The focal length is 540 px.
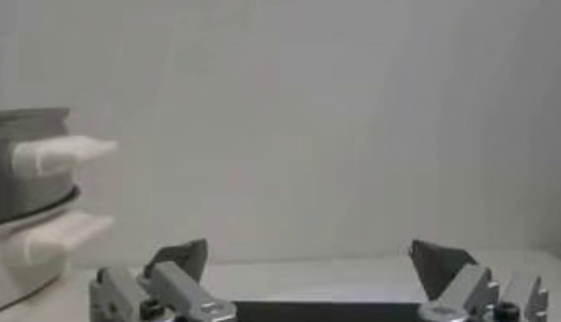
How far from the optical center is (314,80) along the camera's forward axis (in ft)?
2.26

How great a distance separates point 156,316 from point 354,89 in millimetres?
573

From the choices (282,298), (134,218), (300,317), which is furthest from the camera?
(134,218)

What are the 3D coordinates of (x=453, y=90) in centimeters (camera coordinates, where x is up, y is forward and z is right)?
(9.2, 68.7, 22.5)

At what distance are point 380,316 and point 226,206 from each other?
1.852 feet

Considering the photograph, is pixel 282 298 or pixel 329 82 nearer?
pixel 282 298

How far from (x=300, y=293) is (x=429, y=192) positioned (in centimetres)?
22.9

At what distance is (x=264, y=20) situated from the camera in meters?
0.68

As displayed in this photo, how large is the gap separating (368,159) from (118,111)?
33.6 centimetres

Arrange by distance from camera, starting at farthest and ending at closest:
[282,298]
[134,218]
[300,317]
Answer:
[134,218] > [282,298] > [300,317]

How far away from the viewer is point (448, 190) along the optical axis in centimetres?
70.9

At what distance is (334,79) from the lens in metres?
0.69

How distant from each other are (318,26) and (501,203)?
1.102ft

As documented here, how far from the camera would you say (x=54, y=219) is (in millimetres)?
393

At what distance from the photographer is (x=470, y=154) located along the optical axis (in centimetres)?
70.1

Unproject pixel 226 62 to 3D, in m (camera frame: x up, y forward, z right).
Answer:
(0.128, 0.691, -0.070)

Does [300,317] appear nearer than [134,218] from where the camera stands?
Yes

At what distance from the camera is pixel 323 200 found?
0.71 m

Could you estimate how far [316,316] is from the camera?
0.16m

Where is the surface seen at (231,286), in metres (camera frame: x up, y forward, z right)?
(-0.145, 0.635, -0.057)

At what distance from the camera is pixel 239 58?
2.260ft

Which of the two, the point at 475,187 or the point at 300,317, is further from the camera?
the point at 475,187

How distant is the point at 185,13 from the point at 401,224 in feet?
1.30
